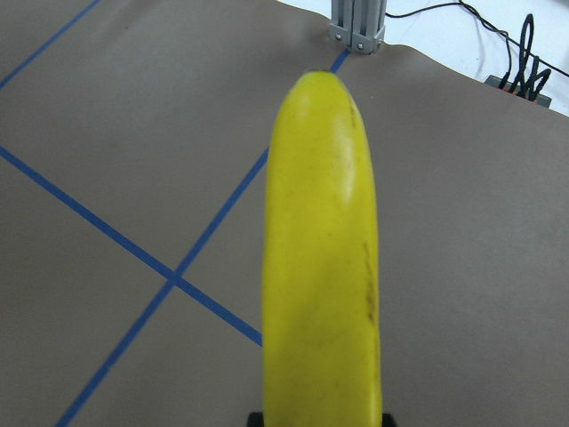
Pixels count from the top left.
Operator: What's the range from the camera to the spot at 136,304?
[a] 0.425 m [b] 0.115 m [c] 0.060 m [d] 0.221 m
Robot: a
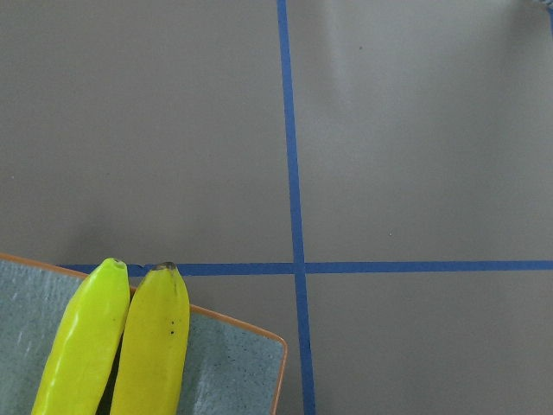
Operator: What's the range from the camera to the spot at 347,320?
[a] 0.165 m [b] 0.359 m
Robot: b
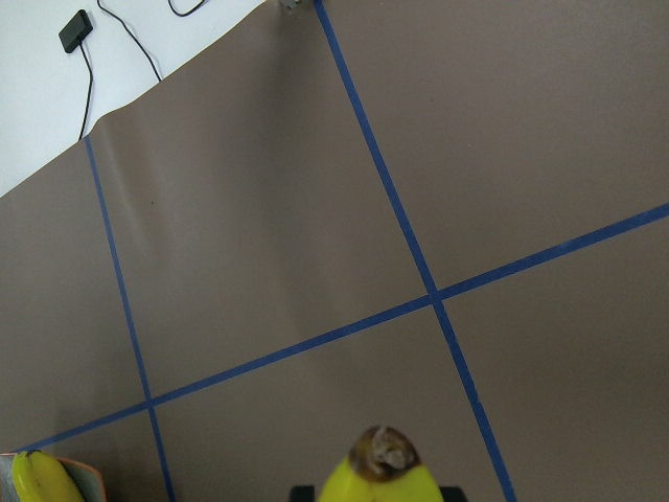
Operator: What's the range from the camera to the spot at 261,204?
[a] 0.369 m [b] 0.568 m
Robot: b
